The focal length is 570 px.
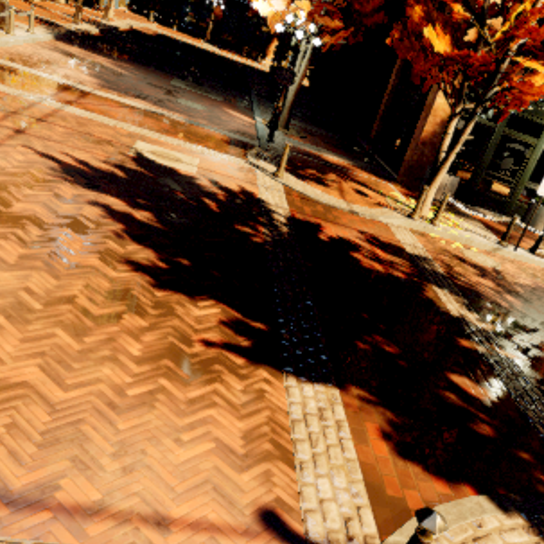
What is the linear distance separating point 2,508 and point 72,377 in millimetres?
1511

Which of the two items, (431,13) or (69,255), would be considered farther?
(431,13)

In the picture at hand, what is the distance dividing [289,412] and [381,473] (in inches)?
40.9

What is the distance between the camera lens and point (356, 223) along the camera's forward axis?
41.7 ft

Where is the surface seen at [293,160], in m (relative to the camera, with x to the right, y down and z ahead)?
(0.69, -2.97, 16.46)

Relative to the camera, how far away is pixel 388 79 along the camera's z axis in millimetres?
23700

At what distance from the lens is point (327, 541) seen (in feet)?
13.0

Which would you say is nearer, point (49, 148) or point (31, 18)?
point (49, 148)

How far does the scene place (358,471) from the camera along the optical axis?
4802 mm

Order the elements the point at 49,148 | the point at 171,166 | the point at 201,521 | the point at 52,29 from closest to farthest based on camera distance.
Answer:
the point at 201,521, the point at 49,148, the point at 171,166, the point at 52,29

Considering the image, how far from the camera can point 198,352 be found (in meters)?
5.91

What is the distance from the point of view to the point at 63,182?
9460 millimetres

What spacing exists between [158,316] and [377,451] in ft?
9.13

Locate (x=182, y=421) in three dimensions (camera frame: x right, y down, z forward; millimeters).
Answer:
(-740, 1282, 4828)

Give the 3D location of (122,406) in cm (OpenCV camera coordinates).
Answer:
(-121, 114, 480)

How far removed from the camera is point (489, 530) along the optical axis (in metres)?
4.47

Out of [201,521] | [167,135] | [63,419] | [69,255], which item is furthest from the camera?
[167,135]

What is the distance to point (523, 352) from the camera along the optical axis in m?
8.59

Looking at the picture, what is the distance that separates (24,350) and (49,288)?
49.4 inches

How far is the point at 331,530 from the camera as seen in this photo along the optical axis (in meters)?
4.07

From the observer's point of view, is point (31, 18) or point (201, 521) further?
point (31, 18)

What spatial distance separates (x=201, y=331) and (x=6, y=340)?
1916mm

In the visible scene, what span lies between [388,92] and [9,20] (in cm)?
1287
